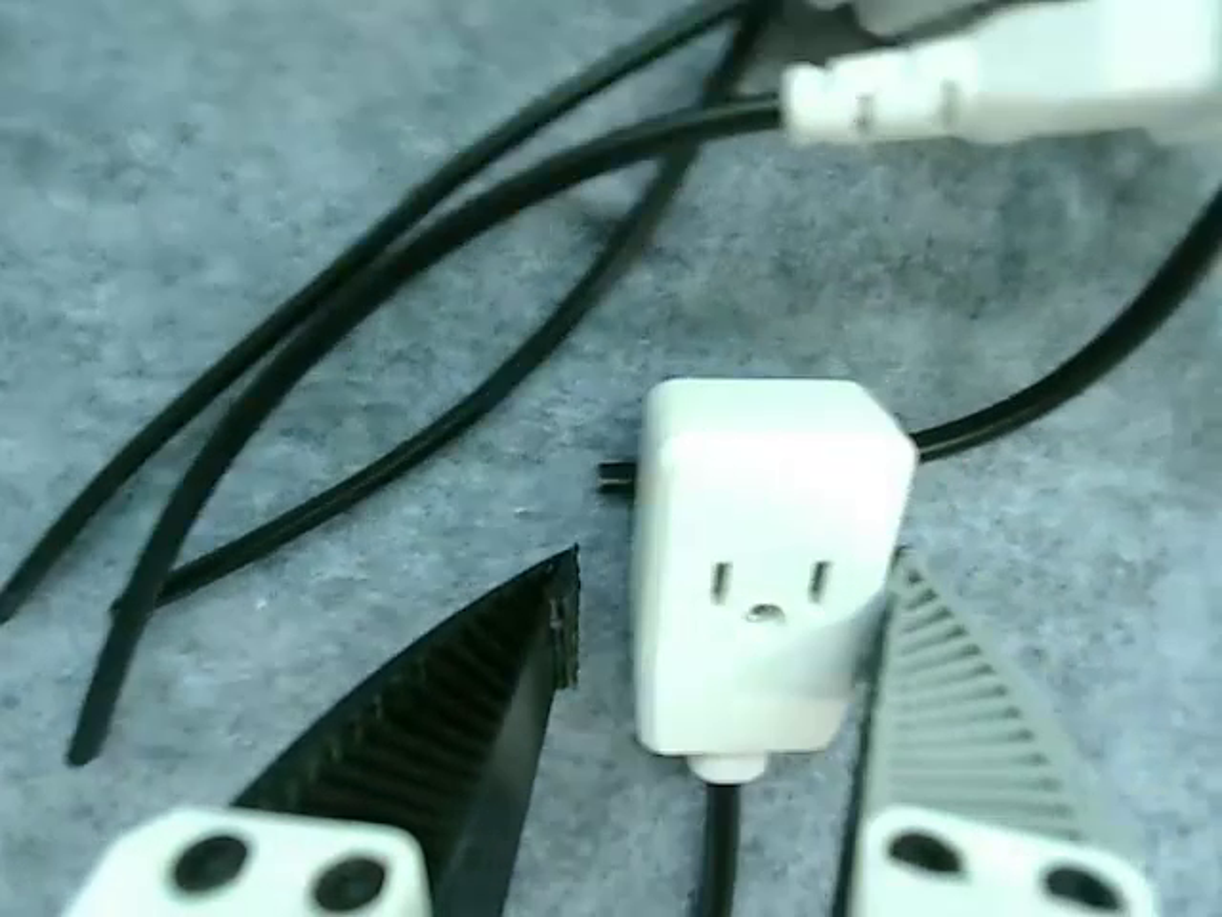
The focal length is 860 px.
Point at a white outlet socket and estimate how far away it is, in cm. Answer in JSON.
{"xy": [764, 554], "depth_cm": 10.2}
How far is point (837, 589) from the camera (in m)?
0.105
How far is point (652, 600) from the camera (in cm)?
10.6
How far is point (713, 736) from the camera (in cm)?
11.4
